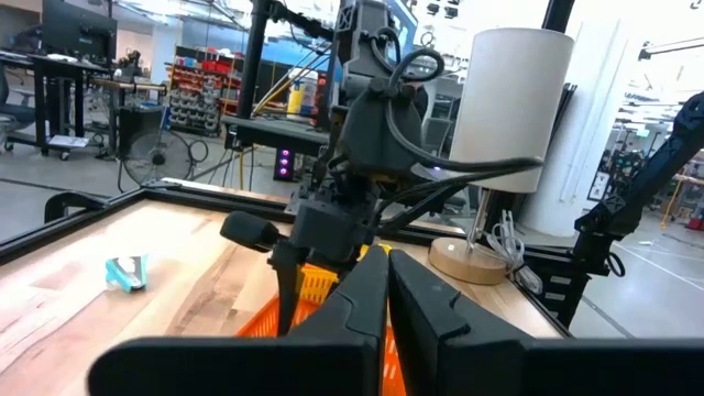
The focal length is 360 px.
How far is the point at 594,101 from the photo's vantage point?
11.469ft

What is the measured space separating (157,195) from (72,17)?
399.1 cm

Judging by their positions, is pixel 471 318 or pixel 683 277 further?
pixel 683 277

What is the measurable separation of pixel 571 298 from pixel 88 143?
4.436 m

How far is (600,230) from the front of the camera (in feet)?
2.504

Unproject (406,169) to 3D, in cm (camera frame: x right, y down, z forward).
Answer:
(3.8, -2.4, 26.9)

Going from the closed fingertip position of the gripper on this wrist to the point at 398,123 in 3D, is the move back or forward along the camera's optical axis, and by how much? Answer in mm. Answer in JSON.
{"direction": "forward", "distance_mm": 168}

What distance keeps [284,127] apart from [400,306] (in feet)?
3.538

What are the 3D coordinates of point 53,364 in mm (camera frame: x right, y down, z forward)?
(-260, 140, 304)

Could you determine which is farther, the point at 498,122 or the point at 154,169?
the point at 154,169

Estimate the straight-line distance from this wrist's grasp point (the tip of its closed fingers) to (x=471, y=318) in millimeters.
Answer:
47

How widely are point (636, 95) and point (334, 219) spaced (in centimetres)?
531.3

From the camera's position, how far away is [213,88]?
13.474ft

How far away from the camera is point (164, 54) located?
4.180m

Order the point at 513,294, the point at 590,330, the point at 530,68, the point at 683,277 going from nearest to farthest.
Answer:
the point at 530,68 < the point at 513,294 < the point at 590,330 < the point at 683,277

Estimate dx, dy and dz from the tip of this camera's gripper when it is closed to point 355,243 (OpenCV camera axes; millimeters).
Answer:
(-10, 15, 178)

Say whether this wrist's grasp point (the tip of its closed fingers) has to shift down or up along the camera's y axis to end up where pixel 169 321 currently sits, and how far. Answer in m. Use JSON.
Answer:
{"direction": "down", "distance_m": 0.111}

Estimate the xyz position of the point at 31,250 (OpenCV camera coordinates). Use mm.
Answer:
(-419, 63, 456)

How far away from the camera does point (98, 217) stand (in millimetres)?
581

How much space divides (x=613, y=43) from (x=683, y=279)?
2434mm

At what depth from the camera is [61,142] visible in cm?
352.9

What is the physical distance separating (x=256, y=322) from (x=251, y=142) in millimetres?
861

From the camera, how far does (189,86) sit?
13.362 feet

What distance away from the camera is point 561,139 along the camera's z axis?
367.6cm

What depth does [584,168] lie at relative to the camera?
367.2cm

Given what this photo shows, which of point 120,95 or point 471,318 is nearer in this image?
point 471,318

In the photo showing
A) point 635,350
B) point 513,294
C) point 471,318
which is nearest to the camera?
point 635,350
